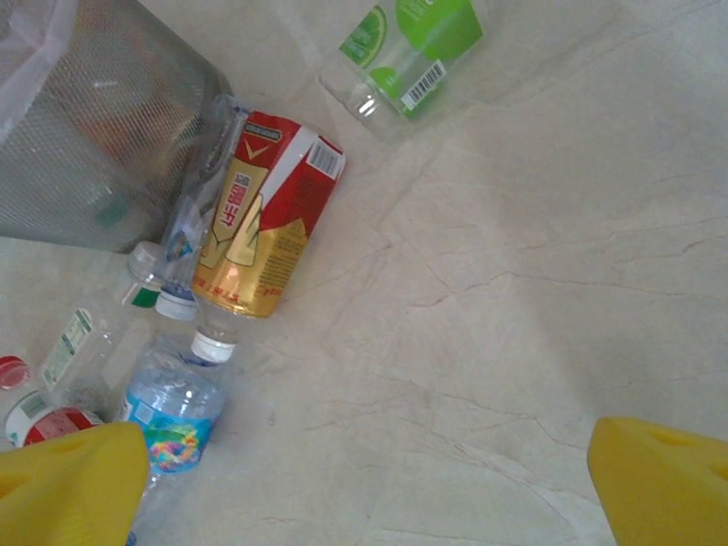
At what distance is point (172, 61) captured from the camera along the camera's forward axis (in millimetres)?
356

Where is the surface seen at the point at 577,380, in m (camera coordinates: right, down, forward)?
(0.121, 0.059, 0.247)

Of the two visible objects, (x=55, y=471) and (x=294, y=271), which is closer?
(x=55, y=471)

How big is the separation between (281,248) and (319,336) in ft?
0.234

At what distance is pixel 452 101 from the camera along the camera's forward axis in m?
0.311

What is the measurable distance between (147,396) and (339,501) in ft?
0.496

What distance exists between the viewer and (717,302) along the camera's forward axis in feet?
0.729

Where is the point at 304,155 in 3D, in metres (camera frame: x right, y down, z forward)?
(-0.036, -0.079, 0.297)

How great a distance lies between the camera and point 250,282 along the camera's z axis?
306 mm

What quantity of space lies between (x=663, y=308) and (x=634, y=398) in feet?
0.163

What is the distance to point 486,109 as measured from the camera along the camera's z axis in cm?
29.8

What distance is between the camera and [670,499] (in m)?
0.070

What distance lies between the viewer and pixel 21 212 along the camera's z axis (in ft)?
1.031

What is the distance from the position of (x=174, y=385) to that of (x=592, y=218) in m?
0.294

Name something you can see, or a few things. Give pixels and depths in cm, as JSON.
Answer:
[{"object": "barcode", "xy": [423, 83], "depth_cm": 29.2}, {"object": "red-and-gold bottle", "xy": [267, 215], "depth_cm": 29.9}]

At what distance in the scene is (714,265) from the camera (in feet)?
0.739

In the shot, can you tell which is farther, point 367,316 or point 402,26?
point 367,316
